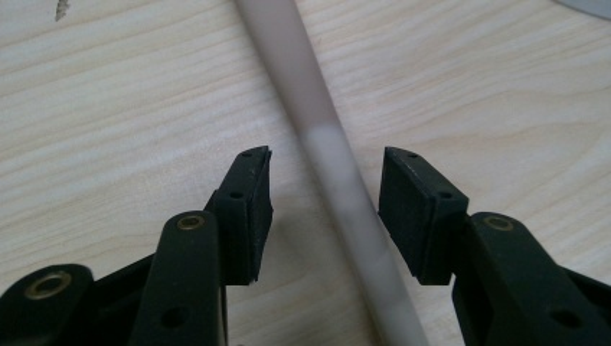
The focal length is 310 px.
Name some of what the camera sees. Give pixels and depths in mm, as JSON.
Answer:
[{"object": "handle", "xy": [288, 65], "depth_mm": 119}]

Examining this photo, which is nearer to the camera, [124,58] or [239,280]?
[239,280]

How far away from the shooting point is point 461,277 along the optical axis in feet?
0.239

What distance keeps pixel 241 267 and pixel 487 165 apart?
10.1 centimetres

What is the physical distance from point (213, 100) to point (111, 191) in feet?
0.179

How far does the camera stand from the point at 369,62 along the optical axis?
0.435 ft

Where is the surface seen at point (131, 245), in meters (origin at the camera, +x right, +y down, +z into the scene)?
(-0.066, 0.028, 0.119)

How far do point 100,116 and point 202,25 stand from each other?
59mm

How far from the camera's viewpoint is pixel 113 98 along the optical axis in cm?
13.3

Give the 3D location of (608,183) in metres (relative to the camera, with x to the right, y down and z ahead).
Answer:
(0.115, 0.004, 0.118)

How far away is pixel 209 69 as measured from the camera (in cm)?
13.5

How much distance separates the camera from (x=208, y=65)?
13.5 cm

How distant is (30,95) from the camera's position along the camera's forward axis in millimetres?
134

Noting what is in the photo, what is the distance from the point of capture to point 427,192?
0.076 metres

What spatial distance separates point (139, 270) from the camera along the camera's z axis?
0.068 metres

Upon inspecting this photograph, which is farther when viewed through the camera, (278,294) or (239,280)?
(278,294)

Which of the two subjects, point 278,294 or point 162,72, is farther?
point 162,72

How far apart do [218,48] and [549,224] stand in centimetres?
15.0
